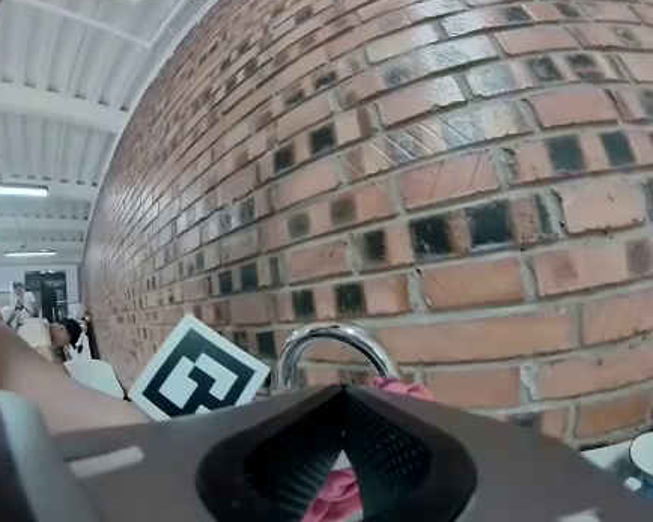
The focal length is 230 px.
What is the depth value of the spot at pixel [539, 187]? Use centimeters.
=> 17.5 centimeters, roughly.
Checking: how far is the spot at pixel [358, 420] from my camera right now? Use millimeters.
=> It's about 88 millimeters away.
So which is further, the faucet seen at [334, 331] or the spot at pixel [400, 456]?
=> The faucet seen at [334, 331] is deeper.
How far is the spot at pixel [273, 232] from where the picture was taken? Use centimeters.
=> It's roughly 36.7 centimeters from the lens.
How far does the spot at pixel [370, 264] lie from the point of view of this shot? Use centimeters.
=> Its depth is about 27.6 centimeters.
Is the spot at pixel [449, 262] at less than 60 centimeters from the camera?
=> Yes
